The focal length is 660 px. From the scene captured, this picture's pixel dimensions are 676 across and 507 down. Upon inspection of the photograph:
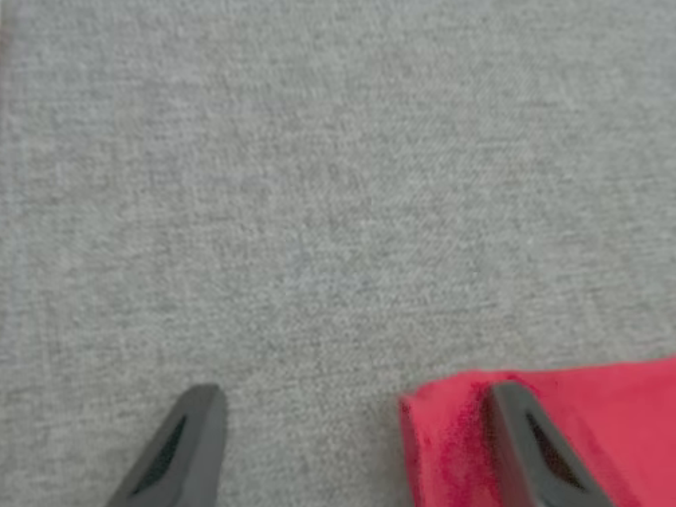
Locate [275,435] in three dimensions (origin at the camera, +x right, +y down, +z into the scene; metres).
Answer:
(-0.010, 0.029, 0.104)

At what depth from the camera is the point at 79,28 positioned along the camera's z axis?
0.449ft

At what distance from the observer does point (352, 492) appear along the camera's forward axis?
0.10 metres

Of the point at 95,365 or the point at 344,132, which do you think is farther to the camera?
the point at 344,132

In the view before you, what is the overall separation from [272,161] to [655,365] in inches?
3.22

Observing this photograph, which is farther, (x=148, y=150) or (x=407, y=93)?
(x=407, y=93)

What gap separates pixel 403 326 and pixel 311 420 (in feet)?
0.08

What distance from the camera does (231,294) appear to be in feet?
0.38

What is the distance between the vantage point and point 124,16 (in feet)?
0.46

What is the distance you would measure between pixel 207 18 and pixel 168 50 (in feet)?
0.04

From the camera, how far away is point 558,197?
140 mm

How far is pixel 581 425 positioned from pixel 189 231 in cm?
7.6

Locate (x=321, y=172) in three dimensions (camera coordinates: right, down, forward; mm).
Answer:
(-3, -15, 131)

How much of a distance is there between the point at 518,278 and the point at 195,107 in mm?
70

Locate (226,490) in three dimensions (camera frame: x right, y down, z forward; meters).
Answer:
(-0.017, 0.037, 0.098)

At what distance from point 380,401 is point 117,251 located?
5.1 cm

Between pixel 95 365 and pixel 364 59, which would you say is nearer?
pixel 95 365

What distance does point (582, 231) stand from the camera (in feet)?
0.45

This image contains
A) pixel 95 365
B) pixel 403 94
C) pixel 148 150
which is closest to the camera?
pixel 95 365

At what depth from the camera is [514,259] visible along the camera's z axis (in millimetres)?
130

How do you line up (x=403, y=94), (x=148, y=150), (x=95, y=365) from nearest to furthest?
(x=95, y=365) < (x=148, y=150) < (x=403, y=94)

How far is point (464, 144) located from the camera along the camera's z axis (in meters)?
0.14

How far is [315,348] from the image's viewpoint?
0.369ft
